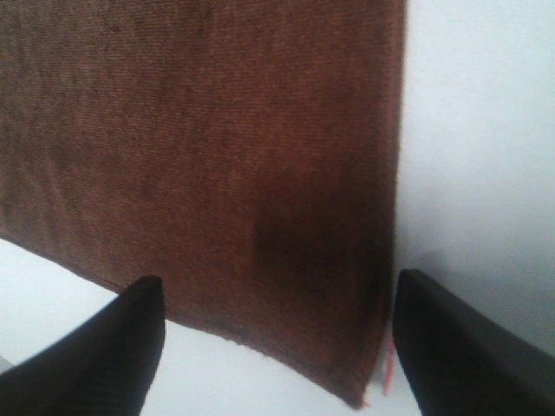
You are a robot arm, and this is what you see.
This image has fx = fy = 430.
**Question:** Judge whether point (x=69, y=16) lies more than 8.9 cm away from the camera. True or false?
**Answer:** True

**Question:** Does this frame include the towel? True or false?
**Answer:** True

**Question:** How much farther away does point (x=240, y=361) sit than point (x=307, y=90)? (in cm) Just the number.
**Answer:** 3.8

